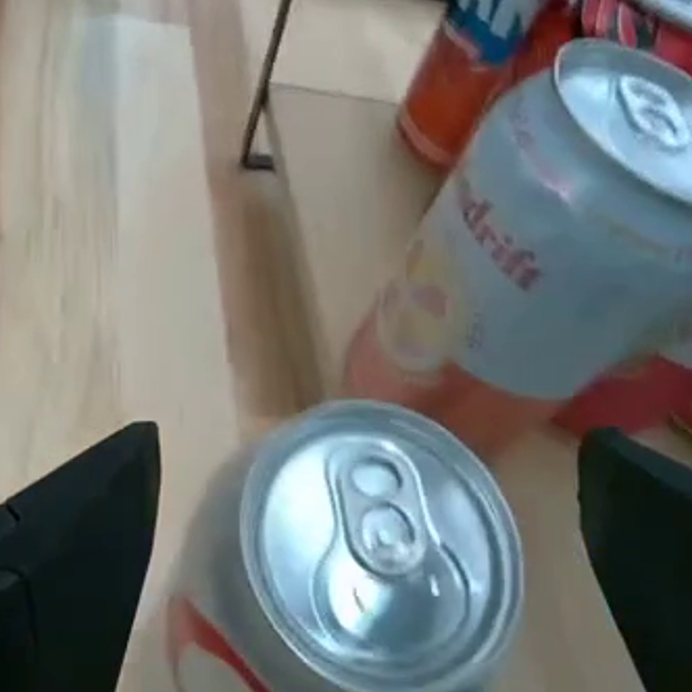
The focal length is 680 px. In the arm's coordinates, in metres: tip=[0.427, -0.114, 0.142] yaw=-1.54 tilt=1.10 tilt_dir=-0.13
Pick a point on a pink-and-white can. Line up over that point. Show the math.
Pink-and-white can: at (580, 234)
Going straight down, the gripper lands at: (205, 681)
Offset right in the image ≈ 0.044 m
Offset up in the image ≈ 0.053 m
Image right, in the arm's axes = (cos(yaw), sin(yaw)) = (cos(-1.54), sin(-1.54)) = (0.031, -1.000)
Image up, in the arm's axes = (-sin(yaw), cos(yaw)) = (1.000, 0.031)
Move = offset right · image right + offset up · image up = 0.044 · (0.031, -1.000) + 0.053 · (1.000, 0.031) = (0.054, -0.042) m
Target = tip + move = (0.427, -0.114) + (0.054, -0.042) = (0.481, -0.156) m
Distance to move = √(0.054² + (-0.042)²) = 0.068 m
Lined up to begin with (within 0.02 m)? 0.068 ≥ 0.02, so no
